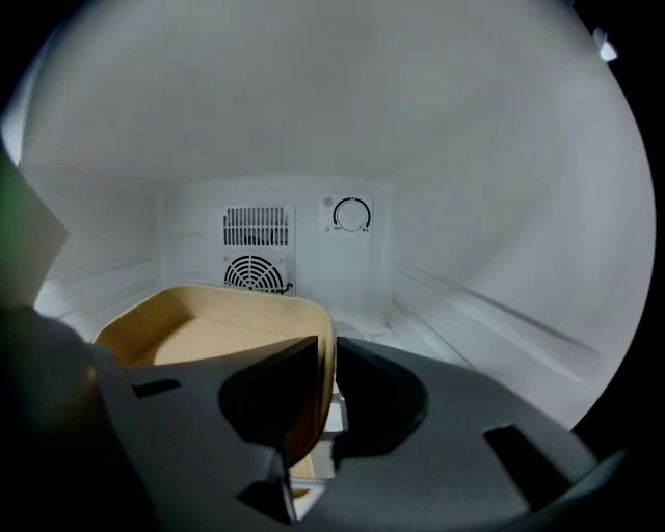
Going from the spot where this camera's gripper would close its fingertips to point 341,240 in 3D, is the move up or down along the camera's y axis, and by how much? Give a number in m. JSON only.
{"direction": "up", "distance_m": 0.079}

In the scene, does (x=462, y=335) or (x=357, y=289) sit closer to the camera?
(x=462, y=335)

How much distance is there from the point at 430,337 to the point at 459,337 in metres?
0.031

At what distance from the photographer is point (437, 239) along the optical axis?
0.343 feet

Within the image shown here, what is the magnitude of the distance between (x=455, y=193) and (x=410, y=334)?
12.6 cm

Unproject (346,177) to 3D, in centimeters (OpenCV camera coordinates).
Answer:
(1.9, -9.8, 16.7)

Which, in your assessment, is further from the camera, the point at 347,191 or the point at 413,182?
the point at 347,191

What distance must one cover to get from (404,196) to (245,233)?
0.189 meters

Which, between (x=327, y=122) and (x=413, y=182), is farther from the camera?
(x=413, y=182)

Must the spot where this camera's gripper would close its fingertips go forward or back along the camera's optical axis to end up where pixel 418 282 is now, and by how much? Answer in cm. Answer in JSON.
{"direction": "forward", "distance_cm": 2.3}

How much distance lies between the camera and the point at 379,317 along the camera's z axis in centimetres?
20.2

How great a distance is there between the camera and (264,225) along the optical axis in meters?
0.181

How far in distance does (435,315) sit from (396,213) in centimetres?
11.3

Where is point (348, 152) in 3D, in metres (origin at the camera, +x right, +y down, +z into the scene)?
(0.016, -0.096, 0.120)

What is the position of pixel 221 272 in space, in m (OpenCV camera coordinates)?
(-0.148, 0.015, 0.189)

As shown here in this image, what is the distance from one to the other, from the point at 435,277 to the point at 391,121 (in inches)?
4.47

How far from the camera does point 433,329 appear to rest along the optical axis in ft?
0.343

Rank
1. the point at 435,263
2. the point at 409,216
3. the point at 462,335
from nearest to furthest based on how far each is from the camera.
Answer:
the point at 462,335, the point at 435,263, the point at 409,216

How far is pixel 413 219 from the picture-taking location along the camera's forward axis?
0.136 metres

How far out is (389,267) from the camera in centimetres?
18.2

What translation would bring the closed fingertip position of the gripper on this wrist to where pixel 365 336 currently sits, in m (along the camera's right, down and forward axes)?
(0.058, 0.057, 0.109)

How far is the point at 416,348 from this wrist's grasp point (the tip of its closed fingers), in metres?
0.092

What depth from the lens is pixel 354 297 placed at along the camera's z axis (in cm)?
20.3

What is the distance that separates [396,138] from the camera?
91 mm

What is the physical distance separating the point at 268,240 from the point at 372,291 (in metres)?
0.148

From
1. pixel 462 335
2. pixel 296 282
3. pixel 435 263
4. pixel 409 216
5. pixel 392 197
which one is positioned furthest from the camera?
pixel 296 282

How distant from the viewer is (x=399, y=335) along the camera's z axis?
0.508ft
